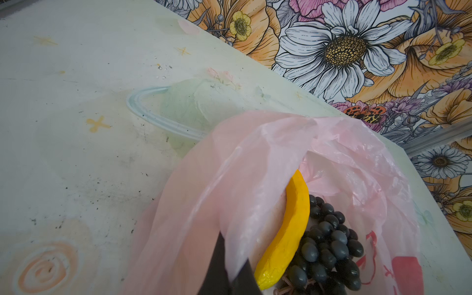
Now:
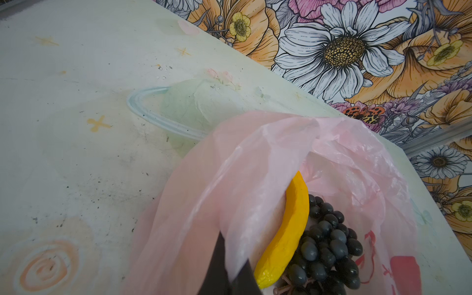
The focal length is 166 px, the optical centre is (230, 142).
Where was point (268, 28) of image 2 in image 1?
[268, 27]
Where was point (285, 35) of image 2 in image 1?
[285, 34]
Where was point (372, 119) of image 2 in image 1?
[373, 119]
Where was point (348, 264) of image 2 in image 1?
[349, 265]
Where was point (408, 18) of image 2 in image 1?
[410, 16]
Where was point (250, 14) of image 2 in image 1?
[250, 13]
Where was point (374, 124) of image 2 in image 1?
[375, 123]
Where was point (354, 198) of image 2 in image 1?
[355, 198]
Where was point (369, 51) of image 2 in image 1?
[370, 51]
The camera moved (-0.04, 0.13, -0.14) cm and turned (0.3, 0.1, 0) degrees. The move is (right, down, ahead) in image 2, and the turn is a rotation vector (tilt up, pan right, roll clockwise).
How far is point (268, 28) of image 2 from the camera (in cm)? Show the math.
In image 1: (268, 27)
Lens distortion: small, but non-square pixels can throw off triangulation
Estimated depth ≈ 43.4 cm
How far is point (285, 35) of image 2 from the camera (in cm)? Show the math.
In image 1: (285, 34)
Lens distortion: small, but non-square pixels can throw off triangulation
Estimated depth ≈ 44.1 cm
